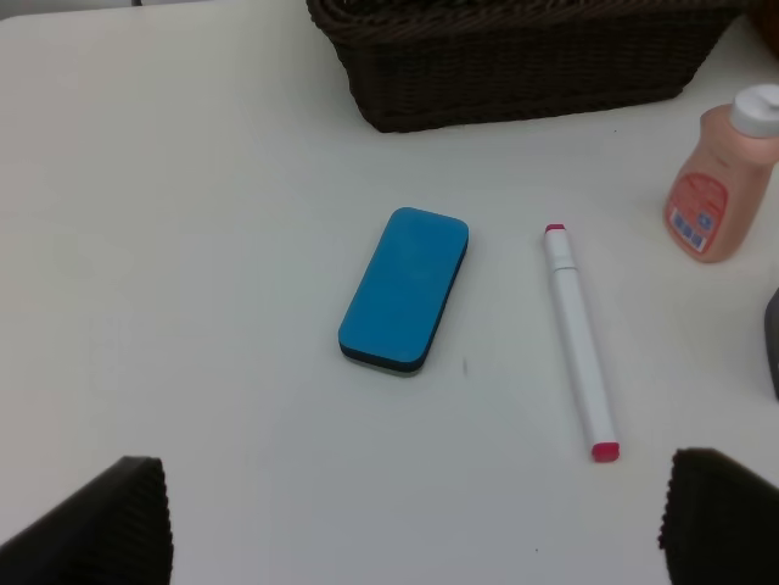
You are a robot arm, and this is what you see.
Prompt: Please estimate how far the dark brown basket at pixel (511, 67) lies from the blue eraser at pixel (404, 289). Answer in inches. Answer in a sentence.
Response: Going straight from the dark brown basket at pixel (511, 67) to the blue eraser at pixel (404, 289) covers 6.5 in.

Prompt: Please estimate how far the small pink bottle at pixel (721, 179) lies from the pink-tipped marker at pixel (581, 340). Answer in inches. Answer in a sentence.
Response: Going straight from the small pink bottle at pixel (721, 179) to the pink-tipped marker at pixel (581, 340) covers 4.4 in.

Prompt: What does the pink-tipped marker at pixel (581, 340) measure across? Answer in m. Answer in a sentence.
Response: For the pink-tipped marker at pixel (581, 340), the width is 0.016 m.

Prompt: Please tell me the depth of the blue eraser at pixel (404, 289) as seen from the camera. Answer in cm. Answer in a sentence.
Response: The blue eraser at pixel (404, 289) sits 41.5 cm from the camera.

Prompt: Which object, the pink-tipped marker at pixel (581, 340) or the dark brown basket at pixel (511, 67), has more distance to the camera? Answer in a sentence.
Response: When the pink-tipped marker at pixel (581, 340) and the dark brown basket at pixel (511, 67) are compared by camera distance, the farther is the dark brown basket.

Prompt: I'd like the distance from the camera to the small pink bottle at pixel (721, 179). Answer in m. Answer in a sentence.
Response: Looking through the camera, the small pink bottle at pixel (721, 179) is about 0.391 m away.

